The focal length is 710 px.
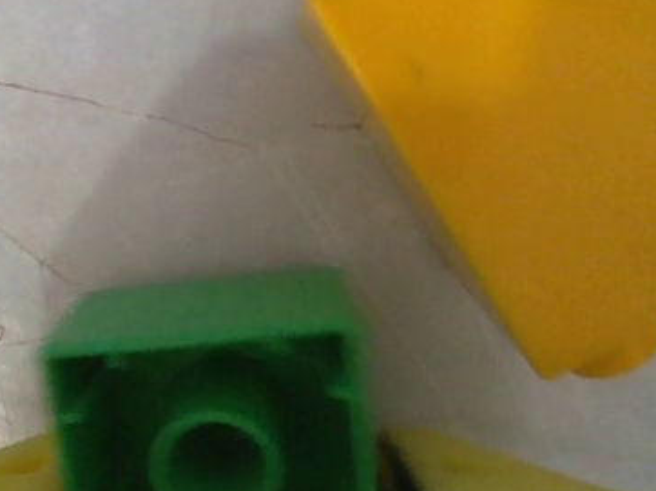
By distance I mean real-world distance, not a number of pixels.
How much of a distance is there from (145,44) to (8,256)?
0.107 feet

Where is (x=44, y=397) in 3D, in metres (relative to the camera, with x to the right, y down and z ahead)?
(-0.038, 0.021, 0.093)

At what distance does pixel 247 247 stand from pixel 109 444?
1.12 inches

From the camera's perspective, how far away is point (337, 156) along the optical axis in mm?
88

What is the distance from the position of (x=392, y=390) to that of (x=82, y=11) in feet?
0.203

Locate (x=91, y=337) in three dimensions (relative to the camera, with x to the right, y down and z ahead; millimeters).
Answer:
(-24, 9, 70)

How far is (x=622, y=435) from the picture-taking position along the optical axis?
10.0 centimetres

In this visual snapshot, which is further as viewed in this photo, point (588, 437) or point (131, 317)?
point (588, 437)

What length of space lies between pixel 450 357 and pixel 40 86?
62 millimetres

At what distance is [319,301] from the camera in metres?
0.078

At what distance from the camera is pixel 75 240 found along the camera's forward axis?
0.288 ft

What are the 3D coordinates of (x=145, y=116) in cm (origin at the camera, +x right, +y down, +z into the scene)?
(-2.2, -1.6, 8.5)

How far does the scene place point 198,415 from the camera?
71 mm

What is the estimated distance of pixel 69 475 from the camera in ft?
0.229

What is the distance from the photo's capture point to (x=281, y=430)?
0.079 m

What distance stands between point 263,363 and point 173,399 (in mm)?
11

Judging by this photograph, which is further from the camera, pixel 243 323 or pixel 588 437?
pixel 588 437

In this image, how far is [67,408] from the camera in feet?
0.232

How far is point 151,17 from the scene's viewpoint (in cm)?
8.2
